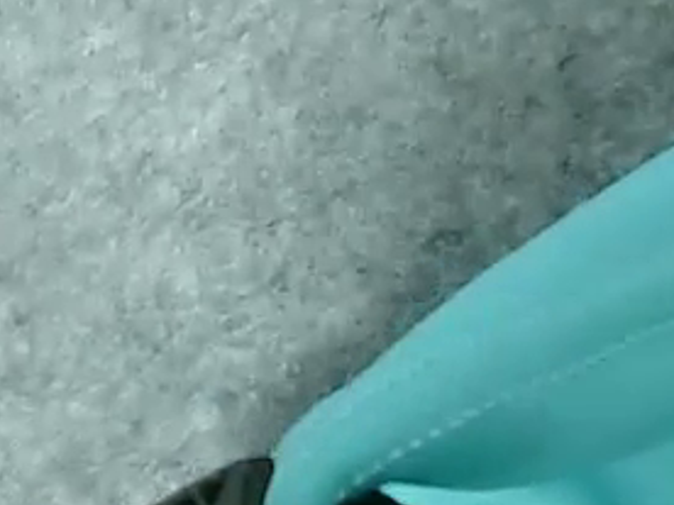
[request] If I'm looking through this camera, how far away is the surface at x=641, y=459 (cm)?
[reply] 17.2 centimeters.
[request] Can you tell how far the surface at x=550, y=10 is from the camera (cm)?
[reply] 20.4 centimeters.
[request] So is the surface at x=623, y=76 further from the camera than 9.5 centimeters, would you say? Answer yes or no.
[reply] Yes.
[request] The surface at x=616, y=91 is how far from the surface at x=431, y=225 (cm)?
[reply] 4.1 centimeters.
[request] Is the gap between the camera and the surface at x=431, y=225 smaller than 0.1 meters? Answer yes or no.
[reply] No.
